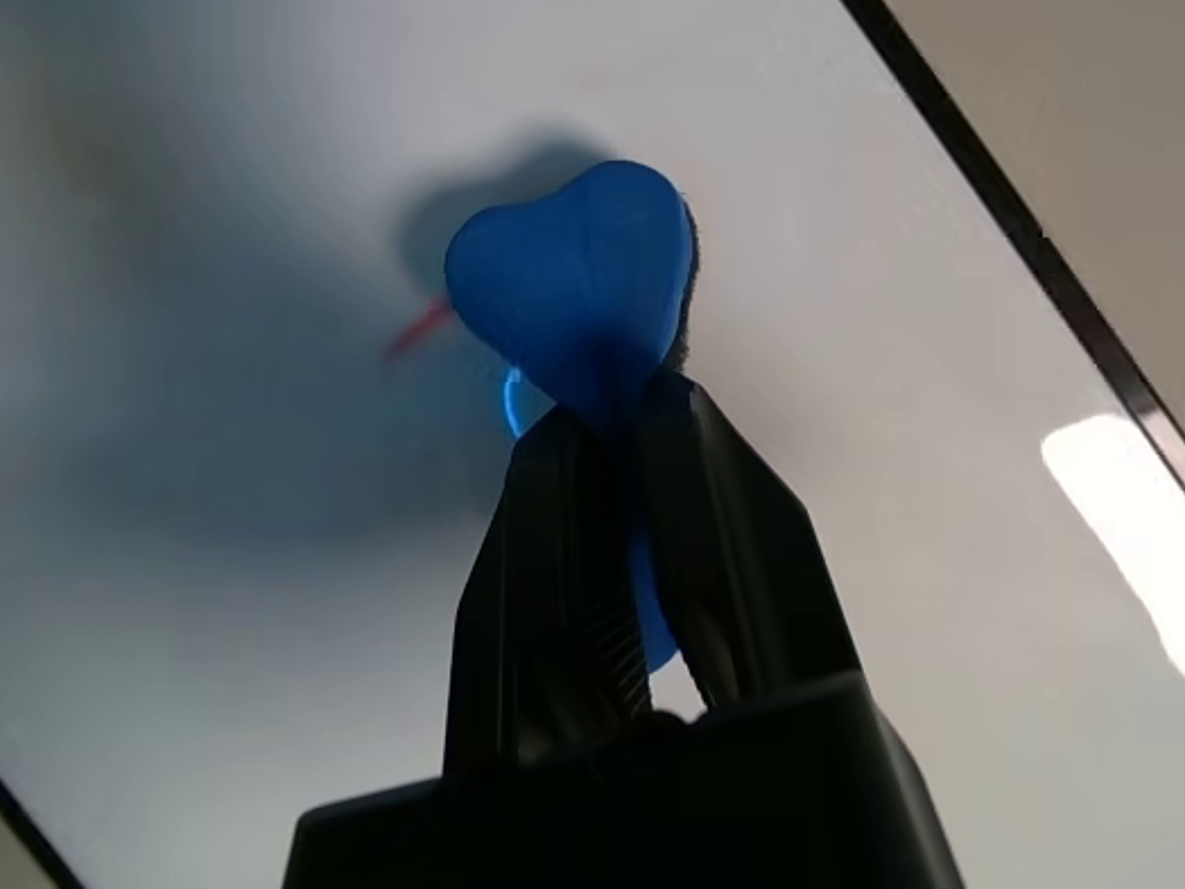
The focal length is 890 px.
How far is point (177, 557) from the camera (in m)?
0.17
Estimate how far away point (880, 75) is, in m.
0.14
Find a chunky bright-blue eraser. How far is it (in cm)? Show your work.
Location: (564, 270)
Endpoints: (512, 206), (673, 345)
Span in the image = sqrt((673 - 512)^2 + (345 - 206)^2) = 213 px
Real span ≈ 3.2 cm
Distance = focal length * real span / span in the image = 890 * 3.2 / 213 = 13.4 cm
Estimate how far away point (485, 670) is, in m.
0.09
